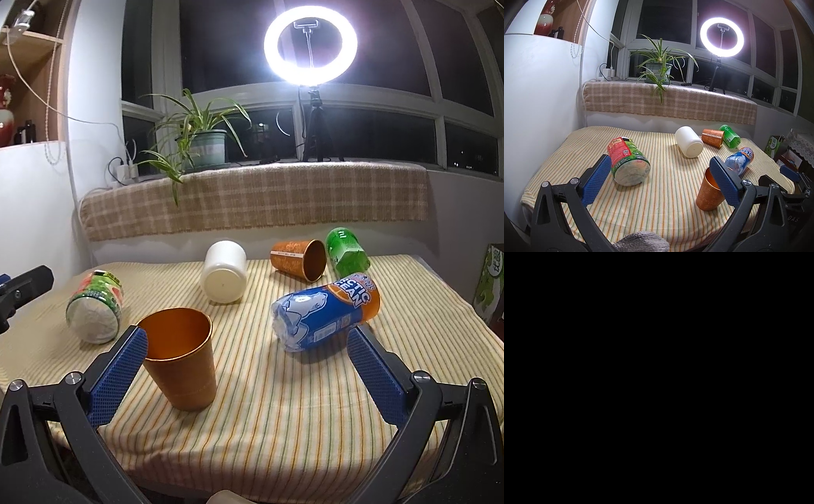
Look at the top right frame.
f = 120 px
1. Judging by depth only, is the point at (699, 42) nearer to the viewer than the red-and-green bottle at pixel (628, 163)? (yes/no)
No.
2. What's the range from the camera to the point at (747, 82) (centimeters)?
121.9 centimeters.
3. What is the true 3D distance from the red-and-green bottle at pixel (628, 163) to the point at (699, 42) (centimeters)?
136.1 centimeters.
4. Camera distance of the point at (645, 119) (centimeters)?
53.7 centimeters.
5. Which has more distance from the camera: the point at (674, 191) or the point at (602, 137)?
The point at (602, 137).
